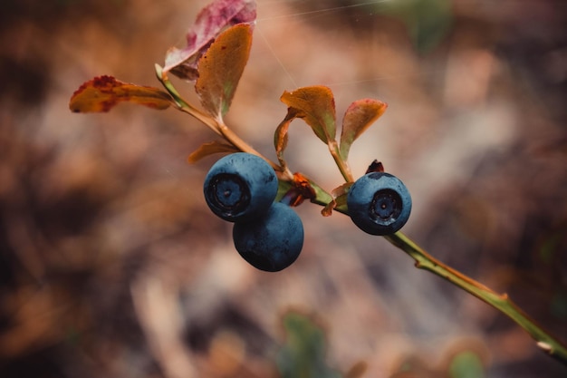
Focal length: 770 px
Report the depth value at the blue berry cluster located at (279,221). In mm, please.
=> 84 millimetres.
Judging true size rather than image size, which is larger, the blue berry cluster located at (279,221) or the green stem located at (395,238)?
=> The green stem.
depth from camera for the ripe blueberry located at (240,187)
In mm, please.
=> 79 millimetres.
